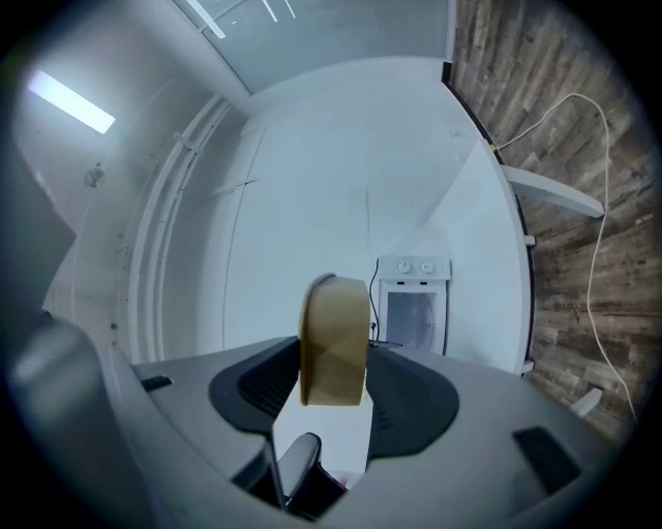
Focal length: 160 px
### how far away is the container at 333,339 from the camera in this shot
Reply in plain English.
Seen from the camera, the container at 333,339 lies at a depth of 10.2 centimeters.

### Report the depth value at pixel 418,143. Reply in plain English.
The camera sees pixel 418,143 at a depth of 96.3 centimeters.

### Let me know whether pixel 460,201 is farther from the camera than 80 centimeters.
No

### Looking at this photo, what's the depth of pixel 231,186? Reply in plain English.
The depth of pixel 231,186 is 151.6 centimeters.

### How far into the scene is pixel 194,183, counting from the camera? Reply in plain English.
Along the camera's viewing axis, pixel 194,183 is 189.4 centimeters out.

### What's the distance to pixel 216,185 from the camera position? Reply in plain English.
Pixel 216,185 appears at a camera distance of 164.5 centimeters.

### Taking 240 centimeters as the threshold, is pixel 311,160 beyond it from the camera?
No

